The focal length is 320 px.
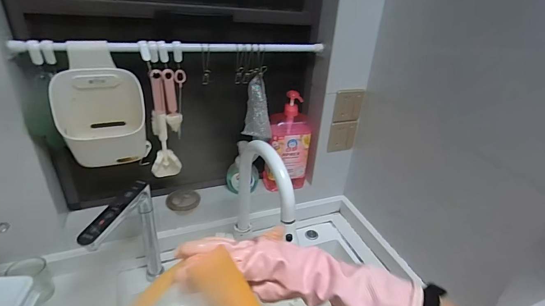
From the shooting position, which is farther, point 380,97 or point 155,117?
point 380,97

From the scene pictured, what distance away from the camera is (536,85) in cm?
76.4

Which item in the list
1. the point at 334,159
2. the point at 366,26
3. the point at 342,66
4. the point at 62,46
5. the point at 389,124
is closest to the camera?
the point at 62,46

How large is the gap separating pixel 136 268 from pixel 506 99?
107.2 cm

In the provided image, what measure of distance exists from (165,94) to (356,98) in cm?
47.5

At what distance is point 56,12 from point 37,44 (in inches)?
3.19

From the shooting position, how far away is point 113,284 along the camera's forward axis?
794 mm

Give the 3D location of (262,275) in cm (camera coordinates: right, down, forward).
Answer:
(-1.1, 13.5, 35.1)

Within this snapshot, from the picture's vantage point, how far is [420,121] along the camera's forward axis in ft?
3.33

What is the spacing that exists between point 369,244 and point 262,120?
1.534 feet

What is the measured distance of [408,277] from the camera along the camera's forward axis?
778 millimetres

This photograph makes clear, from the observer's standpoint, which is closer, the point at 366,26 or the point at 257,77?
the point at 257,77

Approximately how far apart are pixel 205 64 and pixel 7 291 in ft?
1.85

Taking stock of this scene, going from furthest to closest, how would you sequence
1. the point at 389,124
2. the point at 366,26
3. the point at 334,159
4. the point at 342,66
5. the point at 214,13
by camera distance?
1. the point at 334,159
2. the point at 389,124
3. the point at 342,66
4. the point at 366,26
5. the point at 214,13

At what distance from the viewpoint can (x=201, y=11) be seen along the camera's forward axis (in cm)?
69.9

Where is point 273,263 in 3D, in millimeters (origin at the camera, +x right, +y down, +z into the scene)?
(2, 123, 356)

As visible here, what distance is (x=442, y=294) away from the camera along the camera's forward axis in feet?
1.16

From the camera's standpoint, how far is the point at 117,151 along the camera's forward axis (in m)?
0.72

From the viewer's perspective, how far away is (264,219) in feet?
2.76

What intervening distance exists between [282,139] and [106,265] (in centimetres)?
52.5

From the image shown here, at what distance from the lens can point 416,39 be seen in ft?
2.90

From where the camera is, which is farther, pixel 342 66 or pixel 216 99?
pixel 342 66

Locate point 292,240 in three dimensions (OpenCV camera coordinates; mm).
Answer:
(39, 164, 598)
